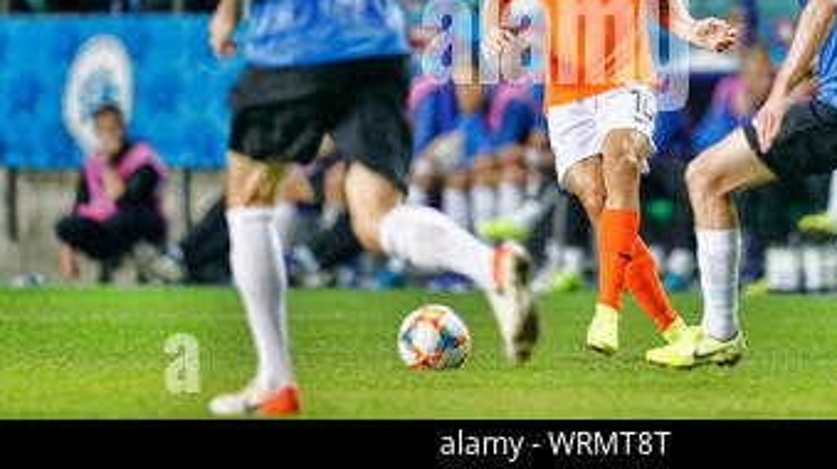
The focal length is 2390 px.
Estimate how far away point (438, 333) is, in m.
9.805
